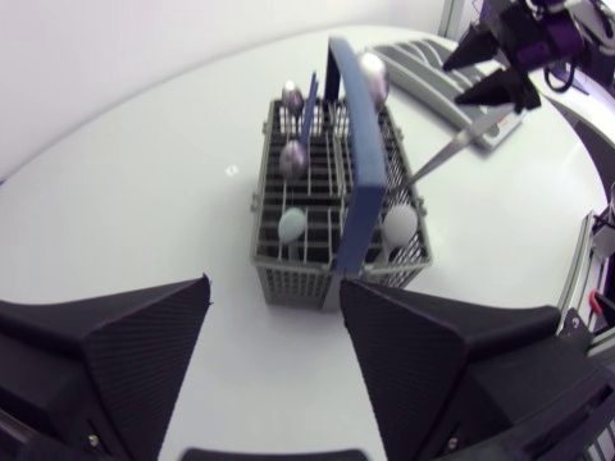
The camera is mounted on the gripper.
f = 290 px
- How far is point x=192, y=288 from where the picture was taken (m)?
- Roughly 0.087 m.
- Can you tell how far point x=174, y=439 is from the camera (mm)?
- I'd say 229 mm.
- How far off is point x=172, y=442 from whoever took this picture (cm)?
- 22.7 cm or so.
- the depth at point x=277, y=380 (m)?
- Approximately 0.277 m.
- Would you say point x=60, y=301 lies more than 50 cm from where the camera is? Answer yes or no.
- No
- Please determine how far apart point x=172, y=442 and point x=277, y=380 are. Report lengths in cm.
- About 14.1 cm.
